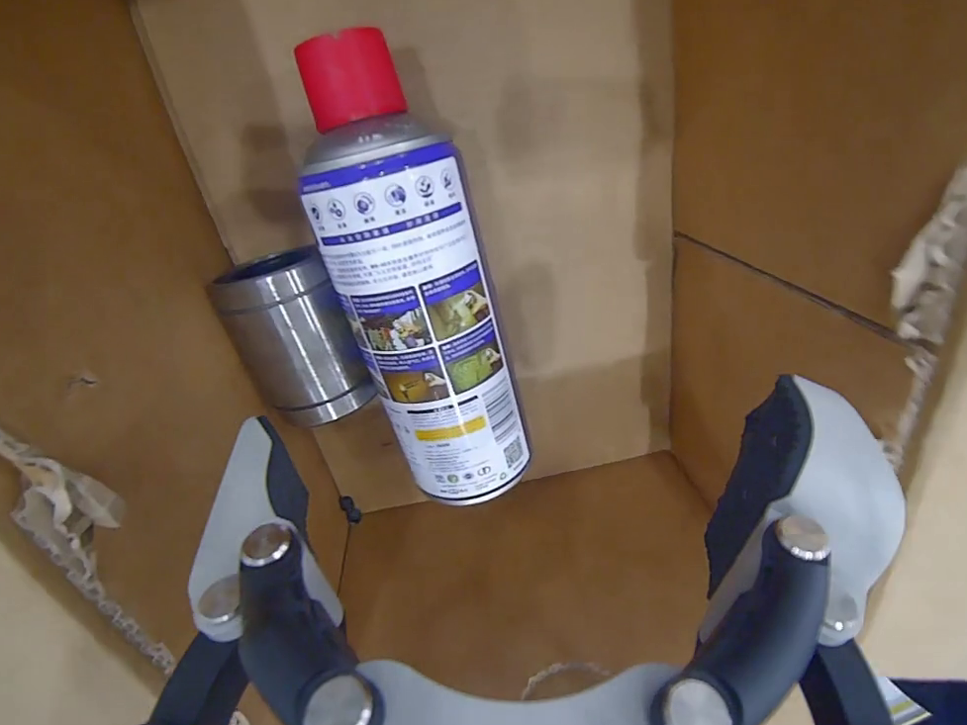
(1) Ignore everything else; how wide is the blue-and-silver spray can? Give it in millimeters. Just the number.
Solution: 59
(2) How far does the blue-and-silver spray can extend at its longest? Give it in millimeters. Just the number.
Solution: 193
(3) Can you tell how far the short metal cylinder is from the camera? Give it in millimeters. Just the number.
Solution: 193
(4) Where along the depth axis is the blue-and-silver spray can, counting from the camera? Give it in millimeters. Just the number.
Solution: 176
